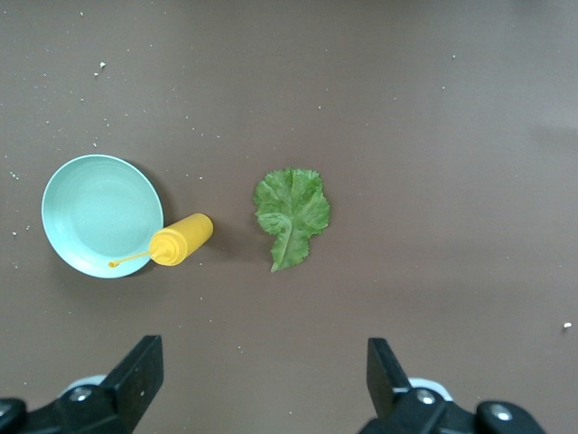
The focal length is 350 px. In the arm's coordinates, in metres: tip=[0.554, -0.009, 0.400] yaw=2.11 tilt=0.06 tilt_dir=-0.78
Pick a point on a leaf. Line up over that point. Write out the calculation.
Leaf: pixel (292, 203)
Where the gripper would land: (296, 223)
Error right in the image ≈ -0.007 m
Error up in the image ≈ 0.031 m
Image right, in the arm's axes = (cos(yaw), sin(yaw)) = (cos(2.11), sin(2.11)) = (-0.513, 0.858)
Image up, in the arm's axes = (-sin(yaw), cos(yaw)) = (-0.858, -0.513)
Move = error right × image right + error up × image up = -0.007 × (-0.513, 0.858) + 0.031 × (-0.858, -0.513) = (-0.023, -0.022) m
Goal = tip + move = (0.554, -0.009) + (-0.023, -0.022) = (0.531, -0.031) m
Distance to move = √((-0.023)² + (-0.022)²) = 0.032 m
Lined up already (within 0.02 m)? 0.032 ≥ 0.02, so no
